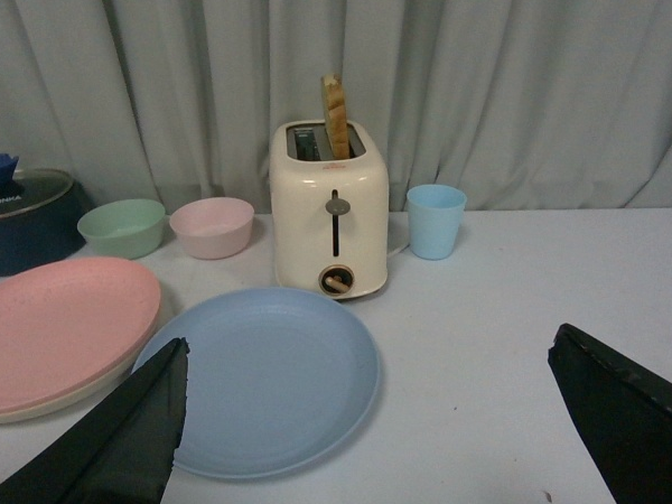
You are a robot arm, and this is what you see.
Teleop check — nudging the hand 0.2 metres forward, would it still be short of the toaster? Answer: yes
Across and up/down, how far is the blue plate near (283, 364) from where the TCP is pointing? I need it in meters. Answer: 0.040 metres left and 0.254 metres down
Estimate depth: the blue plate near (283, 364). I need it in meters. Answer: approximately 0.437 metres
